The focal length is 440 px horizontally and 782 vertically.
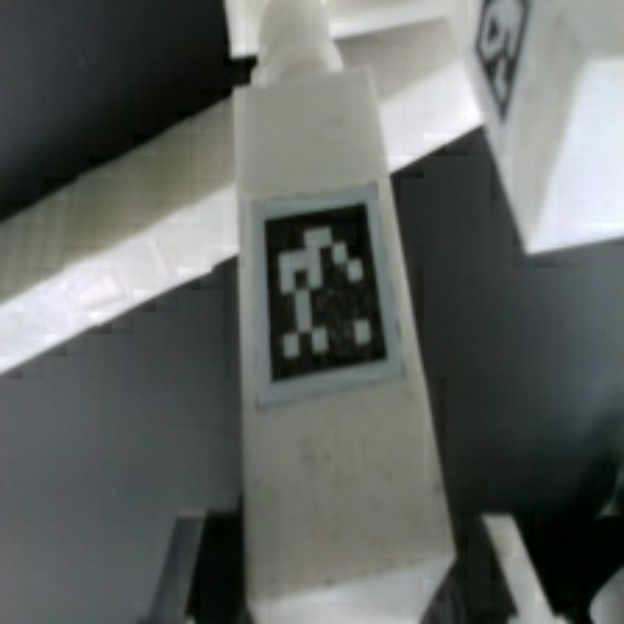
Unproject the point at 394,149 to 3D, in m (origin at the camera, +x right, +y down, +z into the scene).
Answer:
(0.029, -0.033, 0.163)

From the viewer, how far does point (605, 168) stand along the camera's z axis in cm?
9.5

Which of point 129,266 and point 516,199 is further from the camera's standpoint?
point 129,266

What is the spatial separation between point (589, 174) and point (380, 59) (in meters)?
0.080

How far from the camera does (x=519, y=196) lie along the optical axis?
0.350ft

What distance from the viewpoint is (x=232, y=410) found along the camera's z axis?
28.3 cm

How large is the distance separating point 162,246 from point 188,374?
98mm

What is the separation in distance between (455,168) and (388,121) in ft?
0.240

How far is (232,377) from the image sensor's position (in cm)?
26.7

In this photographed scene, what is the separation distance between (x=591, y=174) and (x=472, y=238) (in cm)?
15.0

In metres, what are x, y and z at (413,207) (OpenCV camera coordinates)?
(0.050, -0.029, 0.225)

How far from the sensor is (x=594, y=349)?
0.317 m

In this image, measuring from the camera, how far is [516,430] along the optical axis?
356 millimetres

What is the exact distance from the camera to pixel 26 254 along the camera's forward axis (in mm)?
178

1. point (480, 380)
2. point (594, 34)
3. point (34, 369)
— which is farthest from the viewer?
point (480, 380)

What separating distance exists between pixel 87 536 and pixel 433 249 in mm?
275

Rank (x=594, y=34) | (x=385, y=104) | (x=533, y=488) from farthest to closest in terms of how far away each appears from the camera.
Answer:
1. (x=533, y=488)
2. (x=385, y=104)
3. (x=594, y=34)

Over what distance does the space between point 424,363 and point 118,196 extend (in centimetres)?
19.6

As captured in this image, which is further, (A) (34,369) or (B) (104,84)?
(A) (34,369)

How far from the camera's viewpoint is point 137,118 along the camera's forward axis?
178 millimetres

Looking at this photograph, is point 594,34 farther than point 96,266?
No

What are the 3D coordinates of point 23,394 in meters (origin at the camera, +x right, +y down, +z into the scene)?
(-0.163, 0.027, 0.245)

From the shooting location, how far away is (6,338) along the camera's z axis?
0.178 m
